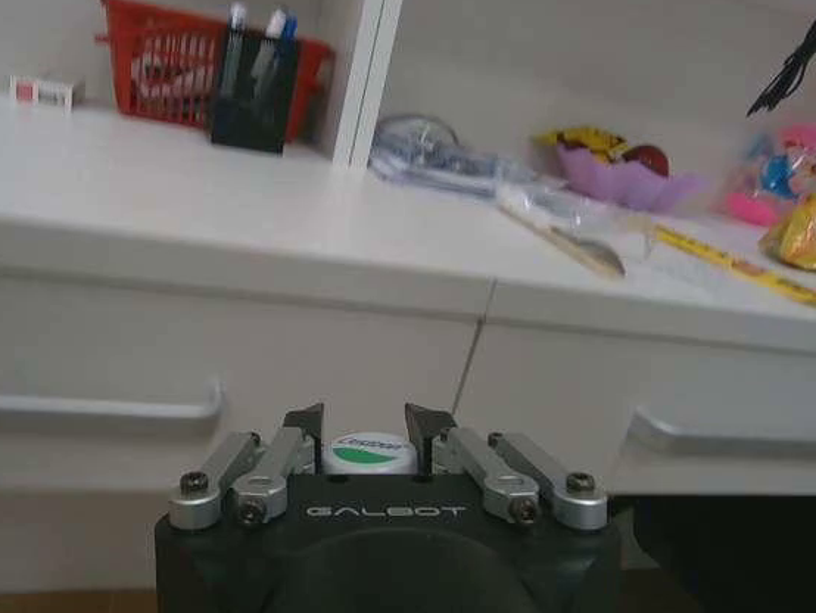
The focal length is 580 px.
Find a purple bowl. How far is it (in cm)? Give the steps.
Position in the image: (631, 184)
Endpoints: (563, 167), (683, 197)
Size in pixels = √((683 - 563)² + (197 - 167)²) = 124 px
Physical size ≈ 16.2 cm
Distance = focal length · physical size / size in pixels = 580 · 16.2 / 124 = 75.8 cm
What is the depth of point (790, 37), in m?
0.943
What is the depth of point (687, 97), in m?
0.944
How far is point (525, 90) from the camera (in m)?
0.878
